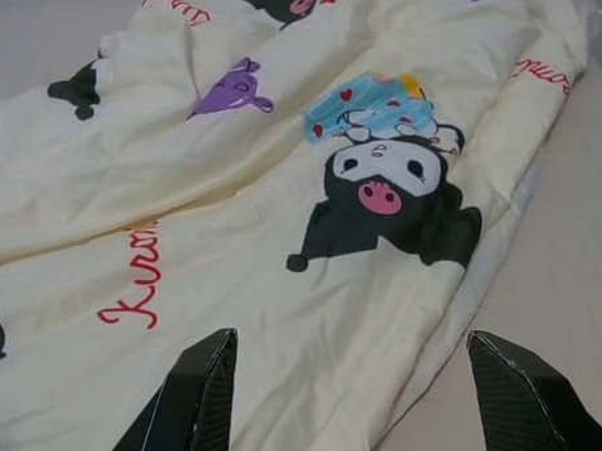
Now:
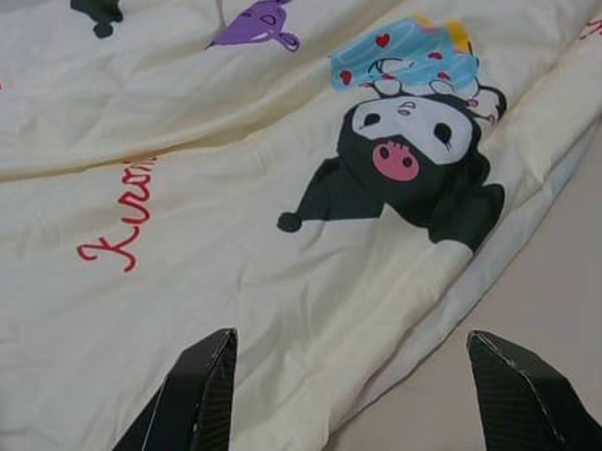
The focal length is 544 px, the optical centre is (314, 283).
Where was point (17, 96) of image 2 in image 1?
[14, 179]
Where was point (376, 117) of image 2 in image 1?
[354, 162]
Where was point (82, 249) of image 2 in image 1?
[102, 313]
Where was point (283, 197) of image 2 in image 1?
[285, 242]
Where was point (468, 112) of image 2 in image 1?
[433, 148]
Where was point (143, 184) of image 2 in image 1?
[152, 246]
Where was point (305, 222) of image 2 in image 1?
[311, 261]
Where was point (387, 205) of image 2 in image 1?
[380, 237]
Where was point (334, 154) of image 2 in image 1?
[323, 198]
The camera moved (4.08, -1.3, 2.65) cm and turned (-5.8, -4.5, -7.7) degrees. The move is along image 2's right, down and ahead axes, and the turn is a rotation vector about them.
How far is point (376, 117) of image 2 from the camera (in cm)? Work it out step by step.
In image 1: (354, 162)
Lens distortion: small
Without the rotation = (354, 162) rotated by (5.8, 4.5, 7.7) degrees = (419, 111)
Disparity in x = 419 - 376 = 43 px
Pixels from centre = 419 - 314 = 105 px
Depth = (focal length * move right - pixels from centre * move ahead) / disparity = (544 * 4.08 - 105 * 2.65) / 43 = (2219.52 - 278.25) / 43 = 1941.27 / 43 = 45.1 cm
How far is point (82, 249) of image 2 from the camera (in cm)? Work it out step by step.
In image 1: (102, 313)
Lens distortion: small
Without the rotation = (102, 313) rotated by (5.8, 4.5, 7.7) degrees = (151, 233)
Disparity in x = 151 - 82 = 69 px
Pixels from centre = 151 - 314 = -163 px
Depth = (focal length * move right - pixels from centre * move ahead) / disparity = (544 * 4.08 - (-163) * 2.65) / 69 = (2219.52 - (-431.95)) / 69 = 2651.47 / 69 = 38.4 cm
